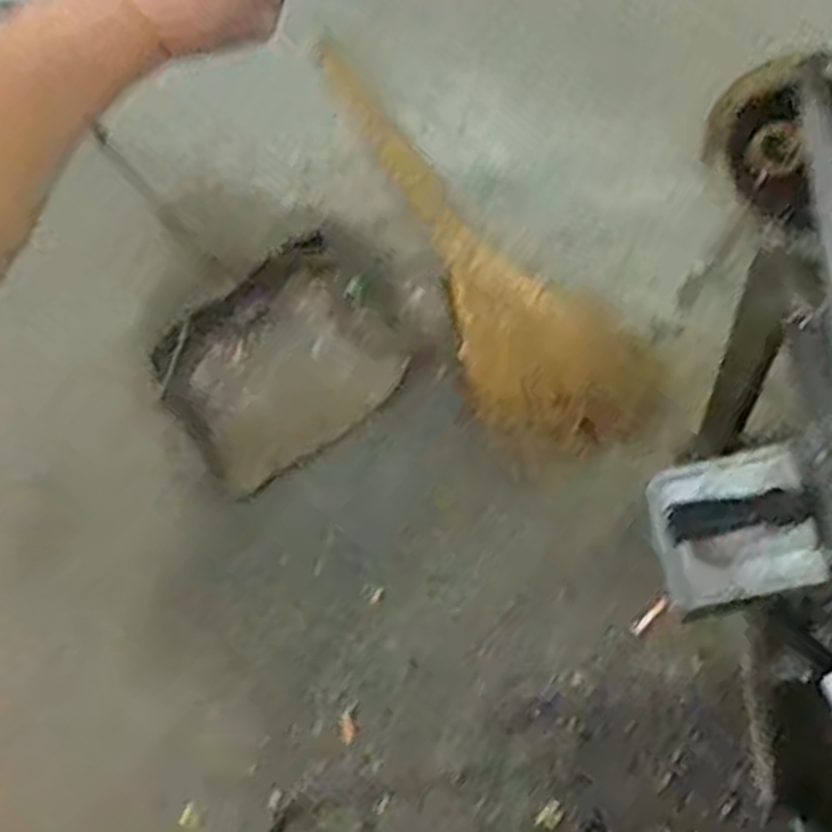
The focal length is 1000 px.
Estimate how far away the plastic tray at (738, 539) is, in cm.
62.9
